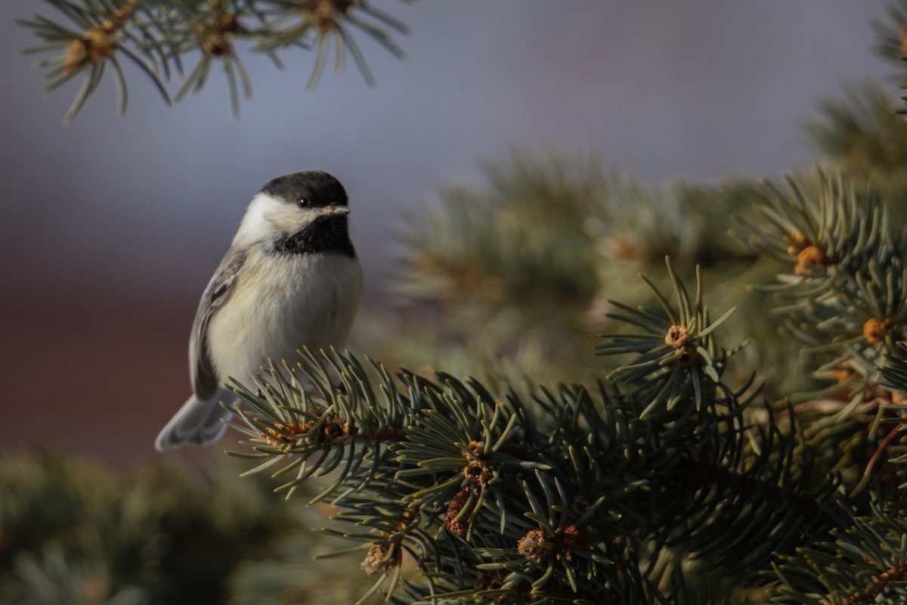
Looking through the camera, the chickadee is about 45.2 centimetres away.
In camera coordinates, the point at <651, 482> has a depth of 33.3 centimetres.
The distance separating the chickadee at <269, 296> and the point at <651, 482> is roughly 17.6 centimetres.
